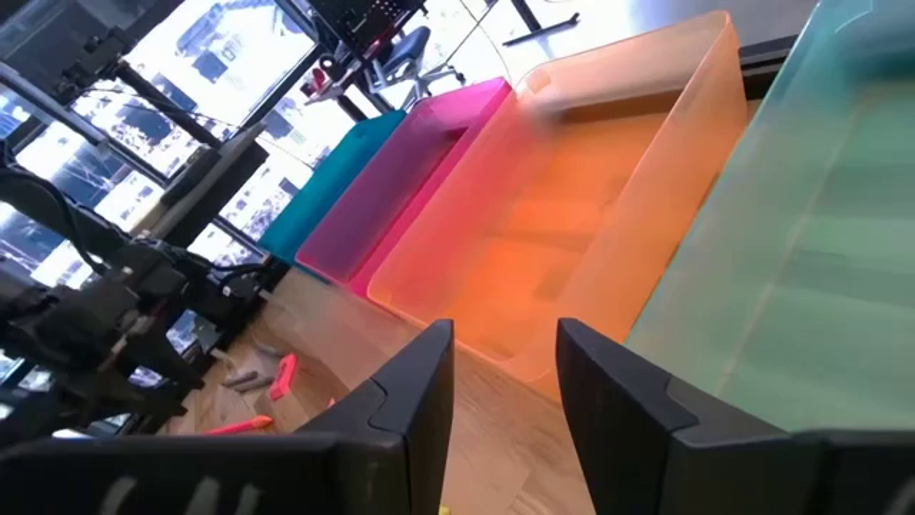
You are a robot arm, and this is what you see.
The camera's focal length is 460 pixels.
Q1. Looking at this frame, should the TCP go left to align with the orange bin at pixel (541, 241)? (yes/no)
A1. no

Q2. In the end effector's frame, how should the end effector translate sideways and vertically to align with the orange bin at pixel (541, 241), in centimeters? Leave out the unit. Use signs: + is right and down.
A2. [4.7, 6.0]

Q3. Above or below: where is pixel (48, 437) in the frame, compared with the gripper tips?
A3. below

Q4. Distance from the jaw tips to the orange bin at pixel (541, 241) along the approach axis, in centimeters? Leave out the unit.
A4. 25.2

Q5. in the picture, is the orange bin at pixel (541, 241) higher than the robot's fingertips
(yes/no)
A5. yes

